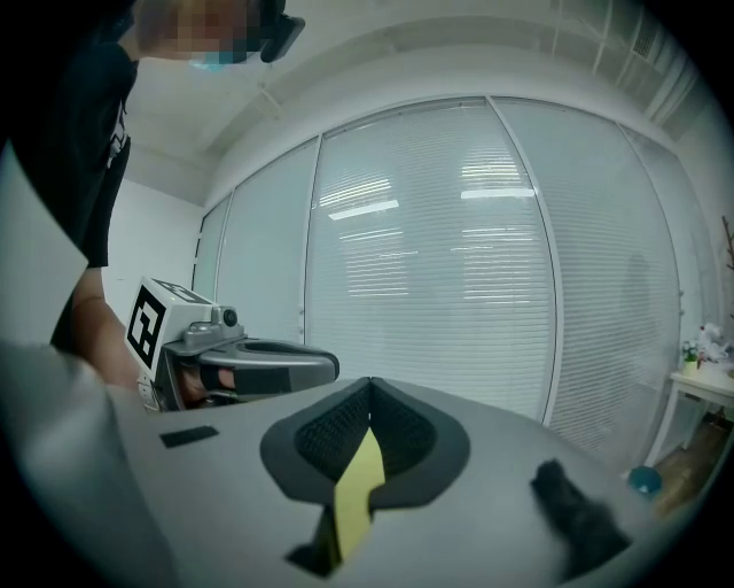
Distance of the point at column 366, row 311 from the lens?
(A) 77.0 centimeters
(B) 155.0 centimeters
A
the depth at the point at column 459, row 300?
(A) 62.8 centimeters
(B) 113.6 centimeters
A
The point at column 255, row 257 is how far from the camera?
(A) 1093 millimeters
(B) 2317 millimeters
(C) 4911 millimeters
A
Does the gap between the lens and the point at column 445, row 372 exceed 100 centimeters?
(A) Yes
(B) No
B
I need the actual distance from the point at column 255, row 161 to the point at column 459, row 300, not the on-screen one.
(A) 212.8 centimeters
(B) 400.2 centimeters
A
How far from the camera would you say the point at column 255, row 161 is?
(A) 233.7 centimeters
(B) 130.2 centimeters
B
